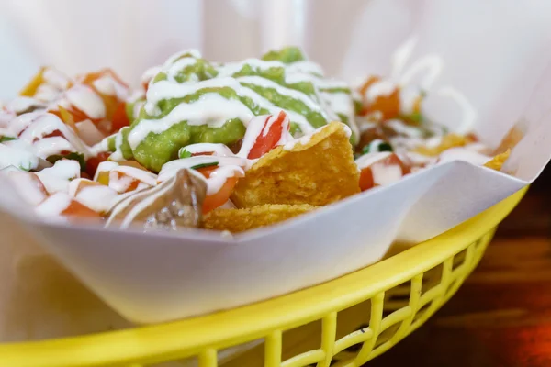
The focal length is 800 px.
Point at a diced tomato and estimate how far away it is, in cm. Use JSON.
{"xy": [106, 98], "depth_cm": 34.8}
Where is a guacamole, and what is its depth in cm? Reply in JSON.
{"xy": [230, 103], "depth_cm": 28.3}
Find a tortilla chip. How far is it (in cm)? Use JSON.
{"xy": [302, 172], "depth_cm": 26.4}
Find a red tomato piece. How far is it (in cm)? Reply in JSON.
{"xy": [385, 161], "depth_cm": 30.0}
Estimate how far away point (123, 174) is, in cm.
26.3
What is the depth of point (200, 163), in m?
0.26
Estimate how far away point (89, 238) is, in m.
0.21
